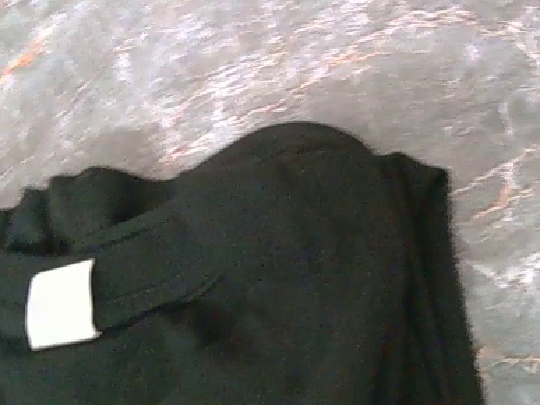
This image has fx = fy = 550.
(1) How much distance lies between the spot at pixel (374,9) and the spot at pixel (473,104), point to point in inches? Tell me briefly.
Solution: Just about 2.0 inches.
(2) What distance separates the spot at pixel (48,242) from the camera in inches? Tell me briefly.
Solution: Roughly 8.6 inches.
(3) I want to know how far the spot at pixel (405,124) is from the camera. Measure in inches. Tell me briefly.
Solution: Roughly 7.2 inches.
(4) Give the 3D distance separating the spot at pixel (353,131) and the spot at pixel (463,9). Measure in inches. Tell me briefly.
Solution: Close to 2.1 inches.
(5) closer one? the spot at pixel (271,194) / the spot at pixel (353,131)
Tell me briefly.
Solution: The spot at pixel (271,194) is closest.
